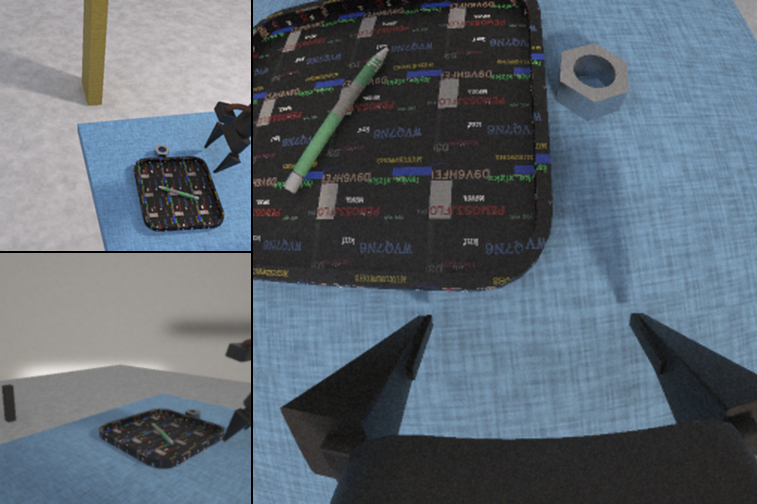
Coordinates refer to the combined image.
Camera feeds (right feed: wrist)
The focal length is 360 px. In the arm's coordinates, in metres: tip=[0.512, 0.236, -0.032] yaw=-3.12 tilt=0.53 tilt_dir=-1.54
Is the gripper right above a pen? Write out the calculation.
Pen: pixel (334, 121)
Where the gripper would land: (531, 321)
Error right in the image ≈ -0.095 m
Error up in the image ≈ 0.091 m
Image right, in the arm's axes = (cos(yaw), sin(yaw)) = (cos(-3.12), sin(-3.12)) = (-1.000, -0.022)
Image up, in the arm's axes = (-sin(yaw), cos(yaw)) = (0.022, -1.000)
Move = error right × image right + error up × image up = -0.095 × (-1.000, -0.022) + 0.091 × (0.022, -1.000) = (0.097, -0.089) m
Goal = tip + move = (0.512, 0.236) + (0.097, -0.089) = (0.609, 0.147) m
Distance to move = √(0.097² + (-0.089)²) = 0.132 m
Lined up (within 0.02 m)? 0.132 ≥ 0.02, so no
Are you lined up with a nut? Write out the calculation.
Nut: pixel (597, 69)
Where the gripper would land: (531, 321)
Error right in the image ≈ 0.036 m
Error up in the image ≈ 0.120 m
Image right, in the arm's axes = (cos(yaw), sin(yaw)) = (cos(-3.12), sin(-3.12)) = (-1.000, -0.022)
Image up, in the arm's axes = (-sin(yaw), cos(yaw)) = (0.022, -1.000)
Move = error right × image right + error up × image up = 0.036 × (-1.000, -0.022) + 0.120 × (0.022, -1.000) = (-0.033, -0.121) m
Goal = tip + move = (0.512, 0.236) + (-0.033, -0.121) = (0.479, 0.115) m
Distance to move = √((-0.033)² + (-0.121)²) = 0.125 m
Lined up (within 0.02 m)? 0.125 ≥ 0.02, so no
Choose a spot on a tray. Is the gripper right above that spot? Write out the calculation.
Tray: pixel (392, 151)
Where the gripper would land: (531, 321)
Error right in the image ≈ -0.064 m
Error up in the image ≈ 0.075 m
Image right, in the arm's axes = (cos(yaw), sin(yaw)) = (cos(-3.12), sin(-3.12)) = (-1.000, -0.022)
Image up, in the arm's axes = (-sin(yaw), cos(yaw)) = (0.022, -1.000)
Move = error right × image right + error up × image up = -0.064 × (-1.000, -0.022) + 0.075 × (0.022, -1.000) = (0.066, -0.074) m
Goal = tip + move = (0.512, 0.236) + (0.066, -0.074) = (0.578, 0.162) m
Distance to move = √(0.066² + (-0.074)²) = 0.099 m
Lined up (within 0.02 m)? 0.099 ≥ 0.02, so no
